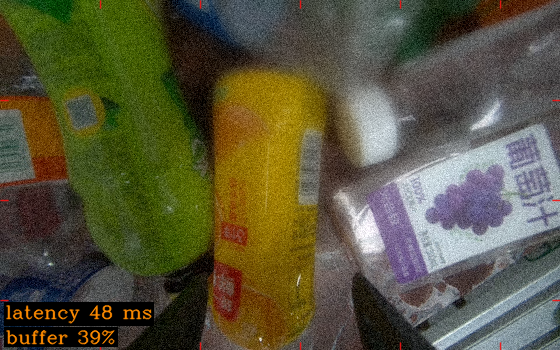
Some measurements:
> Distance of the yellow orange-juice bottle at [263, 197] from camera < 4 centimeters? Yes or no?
No.
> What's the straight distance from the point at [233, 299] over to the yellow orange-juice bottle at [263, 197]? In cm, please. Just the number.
5.1
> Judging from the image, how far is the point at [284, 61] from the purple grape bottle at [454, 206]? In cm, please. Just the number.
11.5
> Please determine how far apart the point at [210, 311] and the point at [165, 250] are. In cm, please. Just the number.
7.6
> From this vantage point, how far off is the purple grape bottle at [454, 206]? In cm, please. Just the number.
10.6
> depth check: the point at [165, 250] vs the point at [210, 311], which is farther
point at [210, 311]
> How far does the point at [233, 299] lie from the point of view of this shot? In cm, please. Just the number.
9.8
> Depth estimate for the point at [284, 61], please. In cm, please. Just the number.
9.7
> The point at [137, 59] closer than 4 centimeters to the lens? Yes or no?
No.
